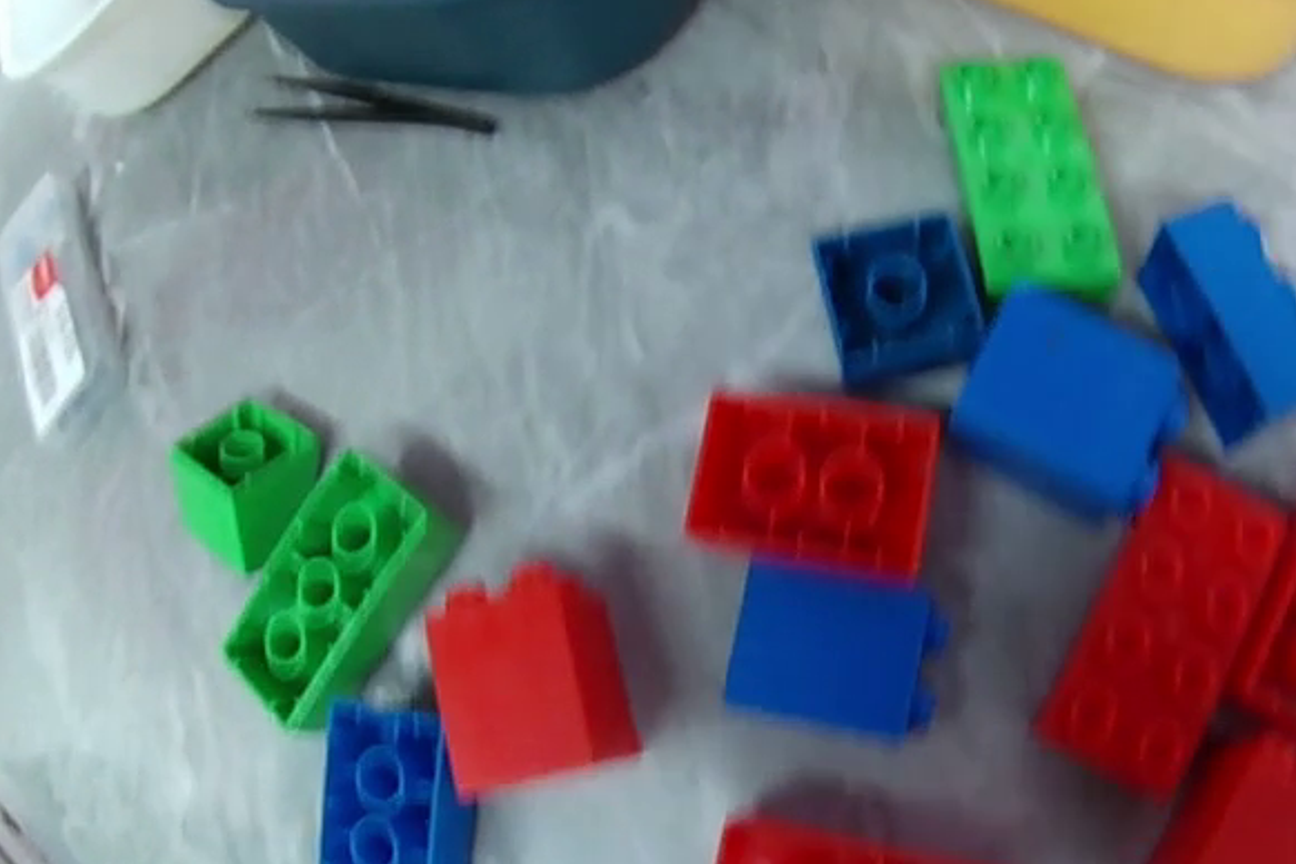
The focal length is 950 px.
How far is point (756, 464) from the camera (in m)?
0.194
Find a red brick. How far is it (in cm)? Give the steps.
Position in the image: (813, 482)
Opposite edges: (697, 460), (932, 499)
Span in the image = √((932 - 697)² + (499 - 460)²) = 238 px
Physical span ≈ 4.9 cm
Distance from the camera = focal length × physical span / span in the image = 950 × 4.9 / 238 = 19.6 cm
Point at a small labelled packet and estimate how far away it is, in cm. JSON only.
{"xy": [52, 301], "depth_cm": 25.0}
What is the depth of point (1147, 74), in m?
0.211
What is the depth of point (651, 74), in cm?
23.6
